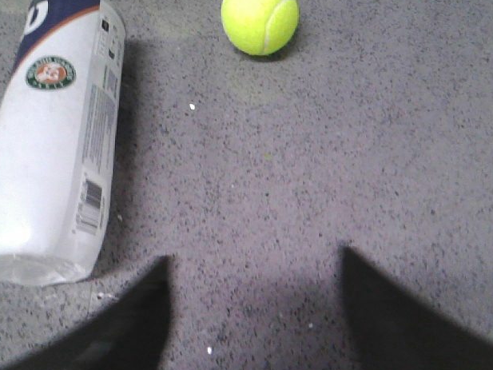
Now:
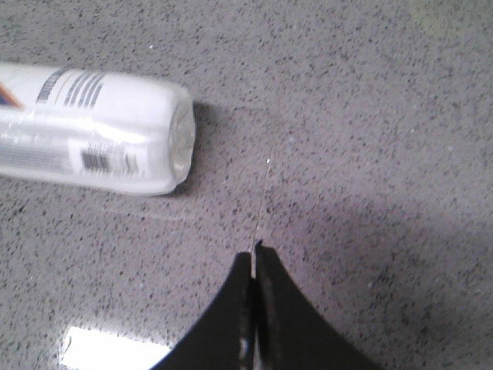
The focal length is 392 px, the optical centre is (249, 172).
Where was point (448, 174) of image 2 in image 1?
[268, 219]
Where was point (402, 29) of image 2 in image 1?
[212, 101]
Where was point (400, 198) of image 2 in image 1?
[228, 251]
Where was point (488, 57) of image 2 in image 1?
[287, 113]
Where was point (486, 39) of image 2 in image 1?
[282, 98]
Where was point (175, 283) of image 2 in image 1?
out of view
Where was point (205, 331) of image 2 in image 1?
on the gripper
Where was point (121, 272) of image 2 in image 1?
out of view
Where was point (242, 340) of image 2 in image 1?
on the gripper
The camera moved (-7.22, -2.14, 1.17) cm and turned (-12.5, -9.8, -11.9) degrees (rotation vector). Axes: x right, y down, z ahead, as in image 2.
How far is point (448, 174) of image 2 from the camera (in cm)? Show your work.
Same point in image 1: (268, 219)
Lens distortion: small
Corrected for the turn = (268, 219) rotated by (12.5, 9.8, 11.9) degrees = (335, 144)
Disparity in x = 335 - 448 = -113 px
Pixels from centre = 335 - 249 = 86 px
Depth = (focal length * move right - pixels from centre * move ahead) / disparity = (392 * (-7.22) - 86 * 1.17) / (-113) = (-2830.24 - 100.62) / (-113) = -2930.86 / (-113) = 25.9 cm
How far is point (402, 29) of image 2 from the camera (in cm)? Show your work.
Same point in image 1: (212, 101)
Lens distortion: small
Corrected for the turn = (212, 101) rotated by (12.5, 9.8, 11.9) degrees = (305, 8)
Disparity in x = 305 - 402 = -97 px
Pixels from centre = 305 - 249 = 56 px
Depth = (focal length * move right - pixels from centre * move ahead) / disparity = (392 * (-7.22) - 56 * 1.17) / (-97) = (-2830.24 - 65.52) / (-97) = -2895.76 / (-97) = 29.9 cm
